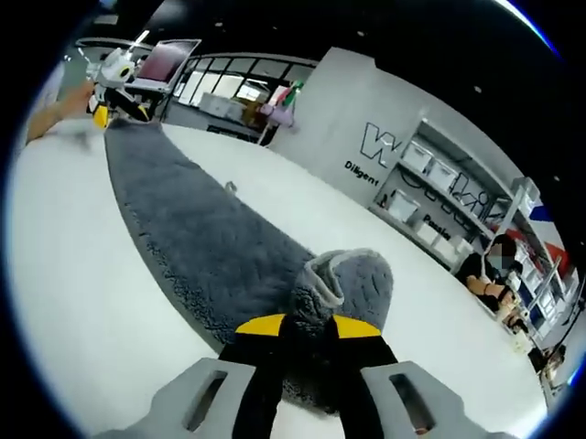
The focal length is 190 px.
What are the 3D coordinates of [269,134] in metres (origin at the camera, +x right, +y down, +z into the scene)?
(-0.501, -1.362, 2.561)

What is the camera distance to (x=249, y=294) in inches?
5.45

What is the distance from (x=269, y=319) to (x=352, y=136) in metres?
2.716

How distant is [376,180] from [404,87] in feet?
4.978

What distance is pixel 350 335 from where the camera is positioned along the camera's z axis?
82 millimetres

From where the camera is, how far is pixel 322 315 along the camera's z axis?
107mm

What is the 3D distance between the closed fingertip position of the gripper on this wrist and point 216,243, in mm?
107

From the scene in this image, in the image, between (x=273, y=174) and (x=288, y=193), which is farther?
(x=273, y=174)

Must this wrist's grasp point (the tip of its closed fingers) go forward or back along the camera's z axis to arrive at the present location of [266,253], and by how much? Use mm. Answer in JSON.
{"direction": "forward", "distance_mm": 64}

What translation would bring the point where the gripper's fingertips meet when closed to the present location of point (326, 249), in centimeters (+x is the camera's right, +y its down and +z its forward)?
(2.3, -2.3, 16.8)

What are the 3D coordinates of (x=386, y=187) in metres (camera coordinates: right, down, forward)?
(1.085, -0.531, 2.346)

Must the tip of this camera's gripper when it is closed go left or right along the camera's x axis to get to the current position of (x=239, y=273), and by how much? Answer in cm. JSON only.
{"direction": "left", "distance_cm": 6.5}

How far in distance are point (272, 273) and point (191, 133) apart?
2.125 feet

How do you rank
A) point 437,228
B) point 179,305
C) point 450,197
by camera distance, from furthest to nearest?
1. point 437,228
2. point 450,197
3. point 179,305

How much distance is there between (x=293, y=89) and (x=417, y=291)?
8.614 feet

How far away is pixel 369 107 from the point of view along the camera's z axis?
7.177 ft

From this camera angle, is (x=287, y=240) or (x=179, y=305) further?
(x=287, y=240)

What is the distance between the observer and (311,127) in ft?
8.051

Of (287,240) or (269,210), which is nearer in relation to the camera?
(287,240)

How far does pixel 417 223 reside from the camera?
204.4cm

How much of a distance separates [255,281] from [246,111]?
2.931 metres

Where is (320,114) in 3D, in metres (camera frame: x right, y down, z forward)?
(0.235, -1.591, 2.374)

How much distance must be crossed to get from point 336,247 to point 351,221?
0.774ft

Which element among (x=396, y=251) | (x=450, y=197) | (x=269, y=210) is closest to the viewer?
(x=269, y=210)

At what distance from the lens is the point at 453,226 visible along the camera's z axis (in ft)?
6.743

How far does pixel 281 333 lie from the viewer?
0.268 feet

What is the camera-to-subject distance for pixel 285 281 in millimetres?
169
